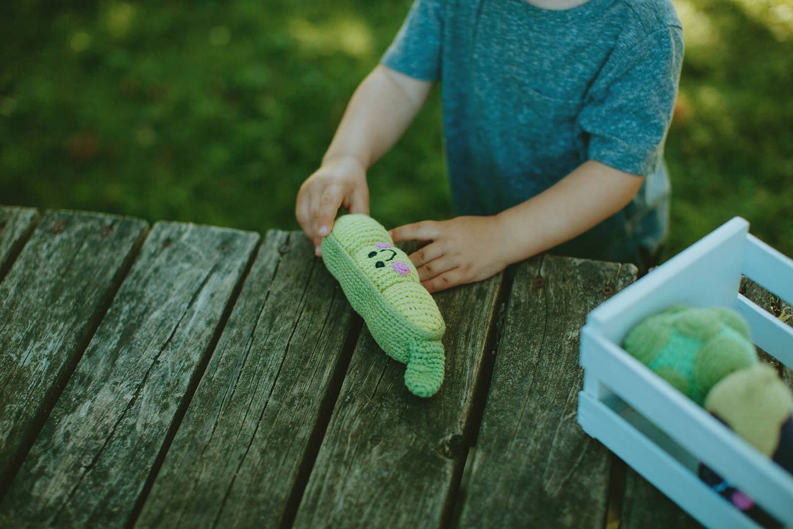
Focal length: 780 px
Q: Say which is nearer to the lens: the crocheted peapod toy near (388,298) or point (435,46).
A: The crocheted peapod toy near (388,298).
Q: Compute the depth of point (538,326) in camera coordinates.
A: 67.2 cm.
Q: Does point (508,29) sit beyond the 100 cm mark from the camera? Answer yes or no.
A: No.
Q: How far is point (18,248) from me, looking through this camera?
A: 77.3 cm.
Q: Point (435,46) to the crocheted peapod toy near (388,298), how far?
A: 34.7 cm.
